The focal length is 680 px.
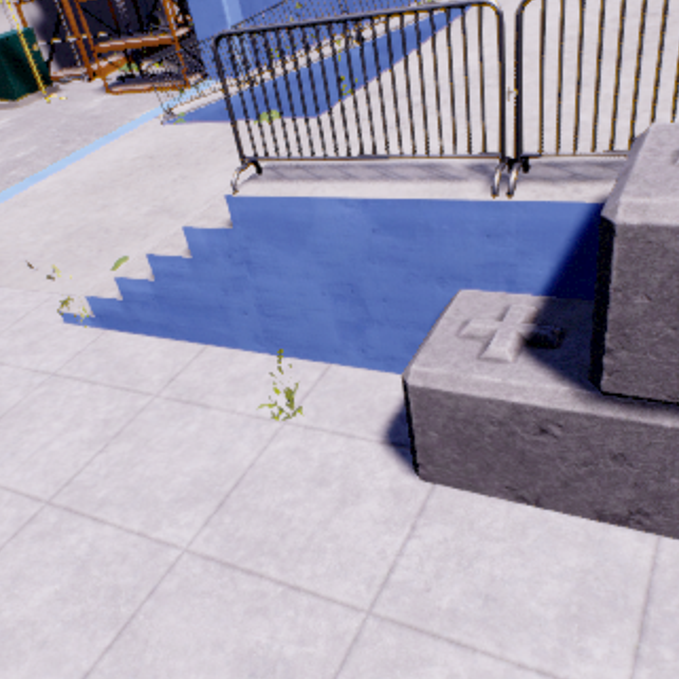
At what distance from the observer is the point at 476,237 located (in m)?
4.28

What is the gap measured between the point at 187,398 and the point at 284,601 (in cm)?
223

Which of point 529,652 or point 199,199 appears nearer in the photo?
point 529,652

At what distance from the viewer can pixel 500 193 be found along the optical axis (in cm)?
416

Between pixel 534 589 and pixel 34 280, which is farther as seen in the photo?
pixel 34 280

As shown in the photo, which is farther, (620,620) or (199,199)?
(199,199)

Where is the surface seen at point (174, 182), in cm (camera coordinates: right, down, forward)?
(-249, -230, 1028)

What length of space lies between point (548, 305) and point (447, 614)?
1881mm

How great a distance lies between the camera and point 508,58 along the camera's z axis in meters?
6.68

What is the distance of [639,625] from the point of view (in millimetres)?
3190

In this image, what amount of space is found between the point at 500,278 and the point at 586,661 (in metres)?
2.27

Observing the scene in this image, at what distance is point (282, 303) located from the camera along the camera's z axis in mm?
5321

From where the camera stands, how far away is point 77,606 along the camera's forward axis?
3.78 metres

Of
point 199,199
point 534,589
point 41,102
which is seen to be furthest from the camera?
point 41,102

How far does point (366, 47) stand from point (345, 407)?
299 inches

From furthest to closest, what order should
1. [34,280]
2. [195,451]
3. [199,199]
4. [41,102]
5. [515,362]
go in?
[41,102]
[199,199]
[34,280]
[195,451]
[515,362]

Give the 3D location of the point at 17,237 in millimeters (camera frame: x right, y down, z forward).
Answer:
(-4555, -1401, 9523)

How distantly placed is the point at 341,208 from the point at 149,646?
9.65 feet

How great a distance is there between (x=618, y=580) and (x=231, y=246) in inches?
137

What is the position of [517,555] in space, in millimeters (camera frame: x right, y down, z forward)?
(959, 1182, 3630)

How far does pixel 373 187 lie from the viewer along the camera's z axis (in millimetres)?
4600

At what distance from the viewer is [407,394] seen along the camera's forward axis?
3.89 m

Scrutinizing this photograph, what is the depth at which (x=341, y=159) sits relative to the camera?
4.65 metres
